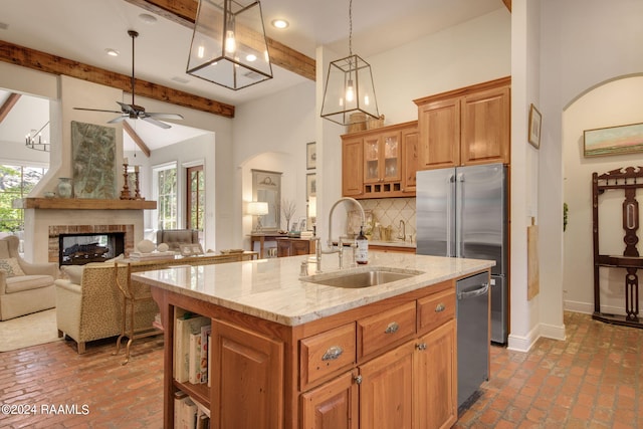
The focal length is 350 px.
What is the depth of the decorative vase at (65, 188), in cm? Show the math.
Opposite edges: (64, 177), (64, 197)
Actual size ~ 31.2 cm
Apparent size = 197 - 177 = 20 px
Depth = focal length * actual size / apparent size = 350 * 31.2 / 20 = 546.0 cm
